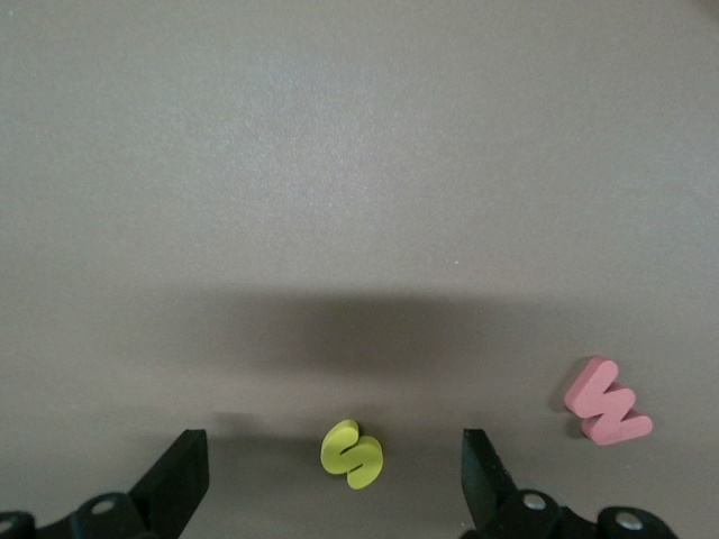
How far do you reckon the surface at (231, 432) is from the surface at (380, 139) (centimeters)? About 13.0 centimeters.
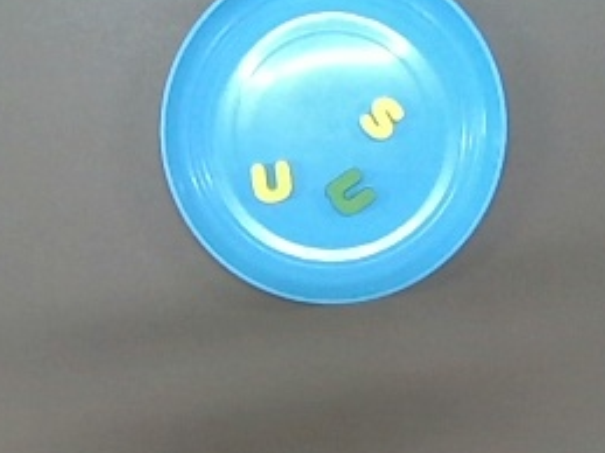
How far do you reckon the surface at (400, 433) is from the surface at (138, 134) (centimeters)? About 24.7 centimeters.
